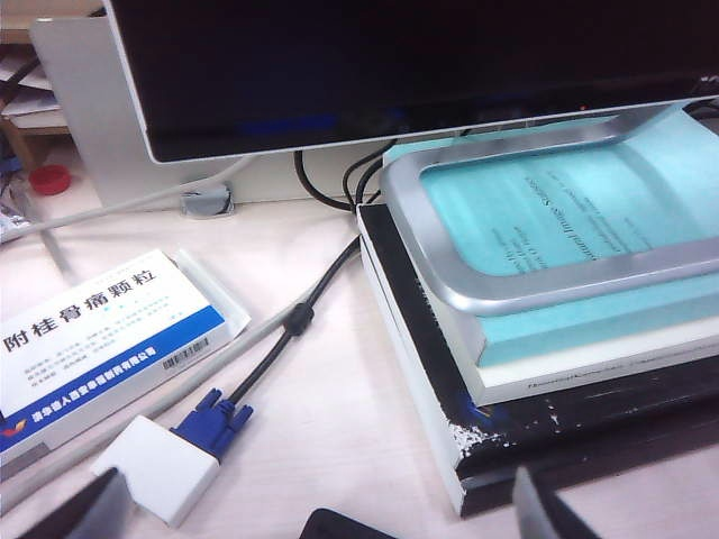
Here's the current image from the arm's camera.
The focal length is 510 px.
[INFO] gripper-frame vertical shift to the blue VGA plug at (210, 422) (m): down by 0.150
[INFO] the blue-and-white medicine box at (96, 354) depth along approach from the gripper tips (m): 0.196
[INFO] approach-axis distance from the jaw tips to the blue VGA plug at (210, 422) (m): 0.159
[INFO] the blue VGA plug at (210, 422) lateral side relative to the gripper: left
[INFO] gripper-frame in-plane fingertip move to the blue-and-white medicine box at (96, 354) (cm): left by 16.8, down by 12.8
